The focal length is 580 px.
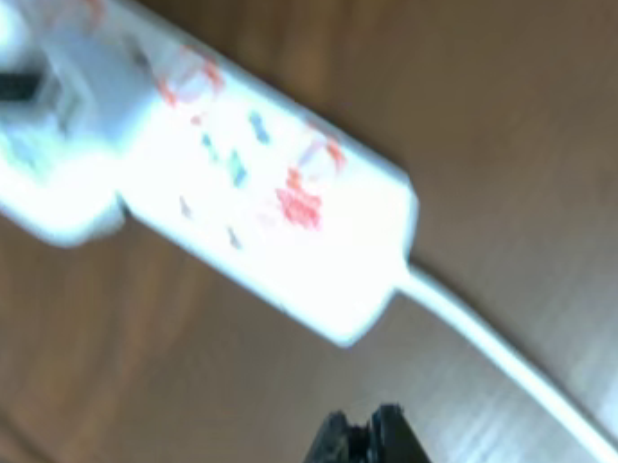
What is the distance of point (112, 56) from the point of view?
207 millimetres

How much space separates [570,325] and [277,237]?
12.2cm

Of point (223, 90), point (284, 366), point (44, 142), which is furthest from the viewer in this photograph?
point (284, 366)

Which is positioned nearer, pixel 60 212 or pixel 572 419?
pixel 60 212

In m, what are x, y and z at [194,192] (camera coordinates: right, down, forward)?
(-0.042, -0.014, 0.222)

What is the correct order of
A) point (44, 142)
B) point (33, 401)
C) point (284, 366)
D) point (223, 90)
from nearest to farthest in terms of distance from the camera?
point (44, 142) < point (223, 90) < point (284, 366) < point (33, 401)

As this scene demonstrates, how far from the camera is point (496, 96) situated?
0.729ft

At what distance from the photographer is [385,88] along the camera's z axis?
22.9 centimetres

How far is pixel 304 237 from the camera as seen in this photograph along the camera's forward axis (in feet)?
0.706

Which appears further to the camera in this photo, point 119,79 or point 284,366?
point 284,366

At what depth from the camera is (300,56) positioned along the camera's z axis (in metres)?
0.234

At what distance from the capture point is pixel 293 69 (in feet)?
0.770

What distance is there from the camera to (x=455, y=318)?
0.233m

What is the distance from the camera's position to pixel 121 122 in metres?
0.197

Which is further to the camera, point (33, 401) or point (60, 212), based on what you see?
point (33, 401)

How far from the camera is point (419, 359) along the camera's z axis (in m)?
0.240

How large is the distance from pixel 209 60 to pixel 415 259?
11.0 centimetres

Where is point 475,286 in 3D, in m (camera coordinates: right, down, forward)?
(0.067, 0.022, 0.232)

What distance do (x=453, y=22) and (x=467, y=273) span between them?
0.098m

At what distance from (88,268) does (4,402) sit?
0.262 ft

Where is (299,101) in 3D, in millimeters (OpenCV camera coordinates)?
(-4, -52, 235)

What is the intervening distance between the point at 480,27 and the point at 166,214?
0.461ft

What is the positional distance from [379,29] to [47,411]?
0.736 ft
